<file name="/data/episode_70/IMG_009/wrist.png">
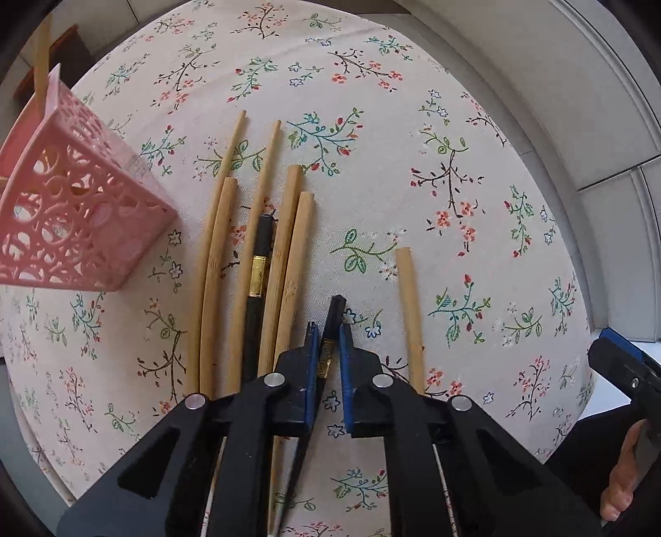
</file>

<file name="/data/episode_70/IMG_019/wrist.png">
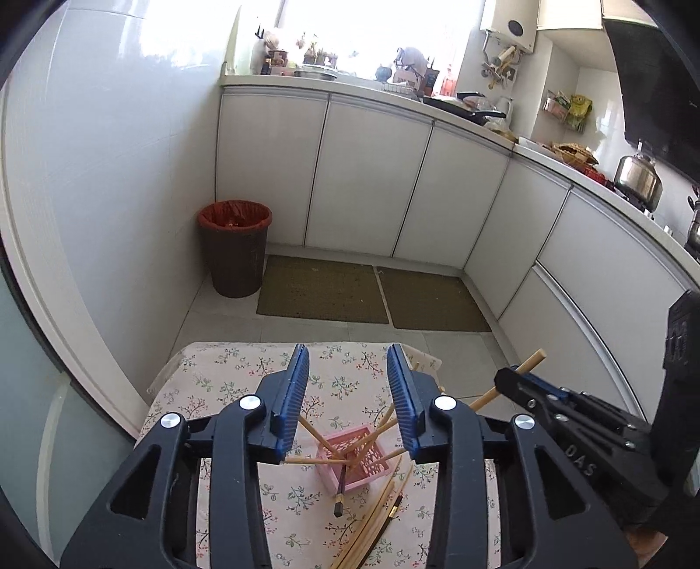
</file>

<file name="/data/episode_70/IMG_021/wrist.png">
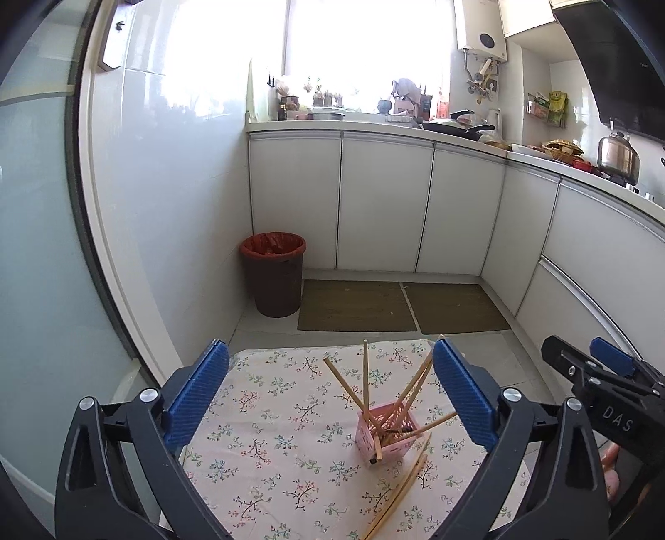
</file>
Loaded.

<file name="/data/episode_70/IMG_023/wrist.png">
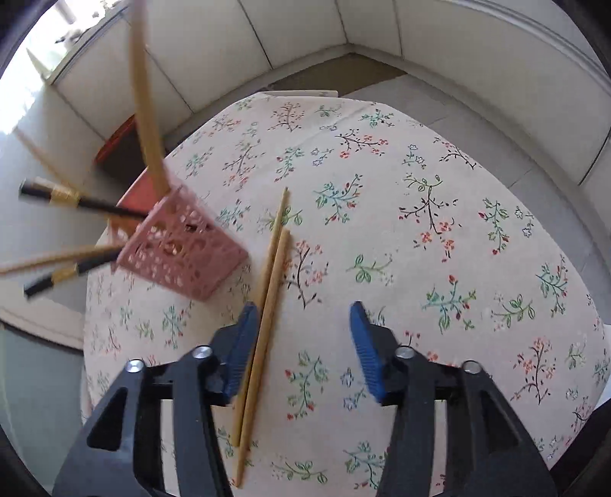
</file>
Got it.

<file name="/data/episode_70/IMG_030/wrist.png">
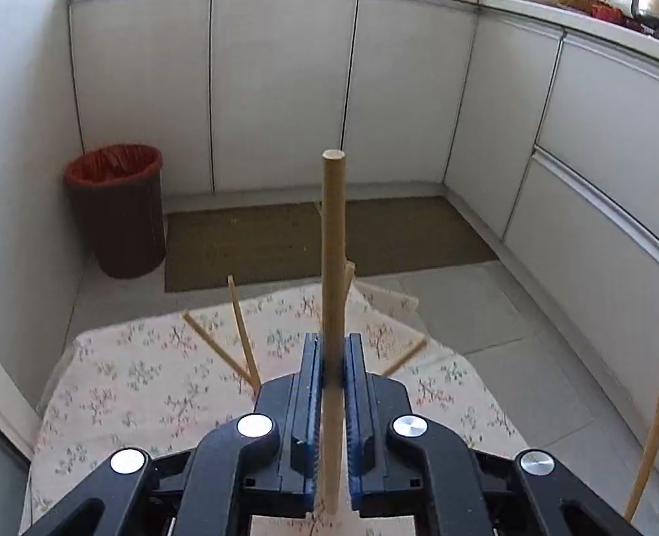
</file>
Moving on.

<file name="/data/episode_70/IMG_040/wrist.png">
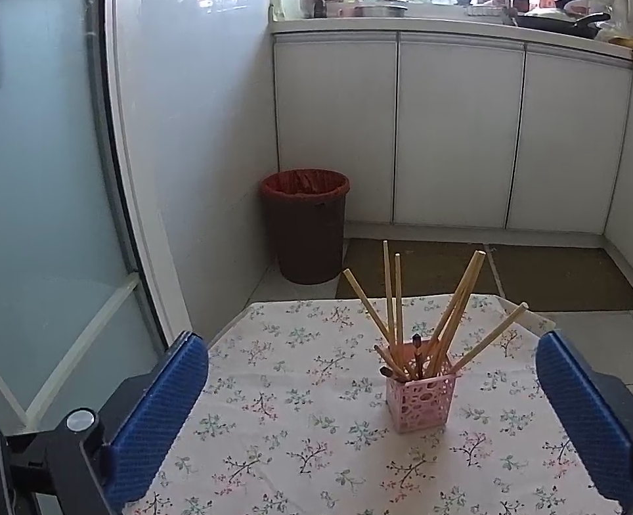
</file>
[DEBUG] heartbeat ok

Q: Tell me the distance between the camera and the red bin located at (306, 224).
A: 116 centimeters
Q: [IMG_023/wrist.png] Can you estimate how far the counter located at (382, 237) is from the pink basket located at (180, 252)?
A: 16 centimeters
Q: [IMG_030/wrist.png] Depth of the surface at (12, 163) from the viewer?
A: 60 centimeters
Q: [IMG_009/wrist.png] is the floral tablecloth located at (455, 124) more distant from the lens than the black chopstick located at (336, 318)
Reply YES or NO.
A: YES
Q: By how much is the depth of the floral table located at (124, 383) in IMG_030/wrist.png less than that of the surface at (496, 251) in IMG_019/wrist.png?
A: 58 centimeters
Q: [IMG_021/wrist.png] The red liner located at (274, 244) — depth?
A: 112 centimeters
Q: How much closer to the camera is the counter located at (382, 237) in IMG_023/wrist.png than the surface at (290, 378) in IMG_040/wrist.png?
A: 41 centimeters
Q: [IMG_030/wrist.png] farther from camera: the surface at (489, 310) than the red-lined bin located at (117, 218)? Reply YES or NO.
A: YES
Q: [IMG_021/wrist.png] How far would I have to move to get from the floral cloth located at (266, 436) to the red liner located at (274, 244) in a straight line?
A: 86 centimeters
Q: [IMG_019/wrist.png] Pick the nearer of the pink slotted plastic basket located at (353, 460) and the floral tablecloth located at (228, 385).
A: The pink slotted plastic basket
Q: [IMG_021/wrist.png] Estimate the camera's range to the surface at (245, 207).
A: 104 centimeters
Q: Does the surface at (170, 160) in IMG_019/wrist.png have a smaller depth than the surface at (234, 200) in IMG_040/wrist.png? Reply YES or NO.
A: YES
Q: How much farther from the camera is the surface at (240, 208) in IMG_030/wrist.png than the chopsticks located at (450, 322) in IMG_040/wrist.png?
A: 85 centimeters
